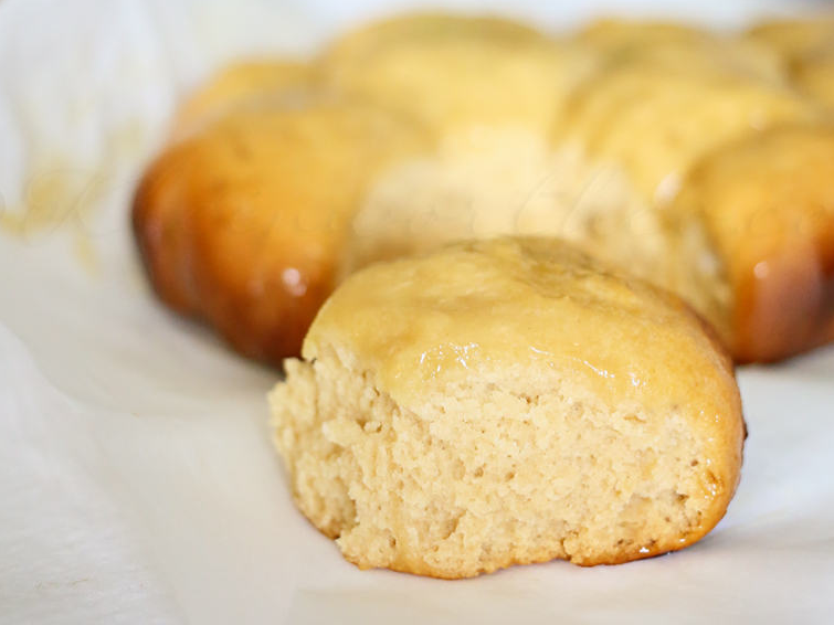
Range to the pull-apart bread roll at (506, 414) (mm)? About 204 millimetres from the camera.
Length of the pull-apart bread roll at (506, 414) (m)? Roughly 0.075 metres.
